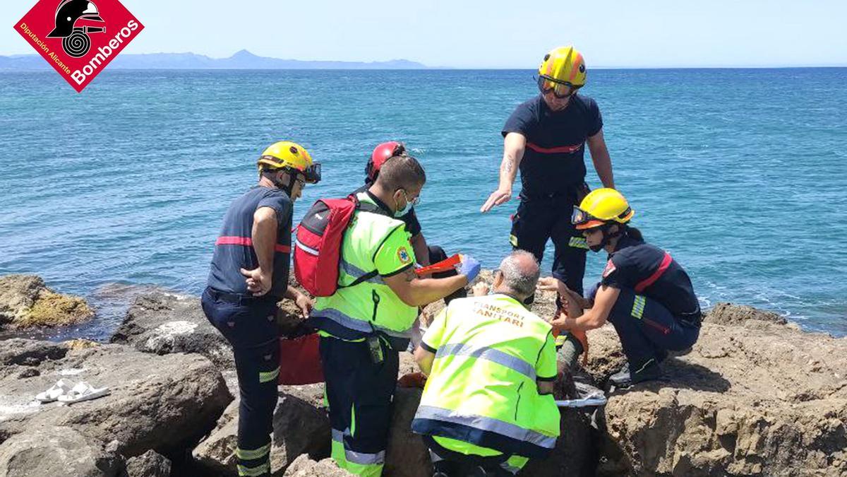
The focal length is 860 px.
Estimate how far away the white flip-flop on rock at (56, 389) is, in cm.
691.0
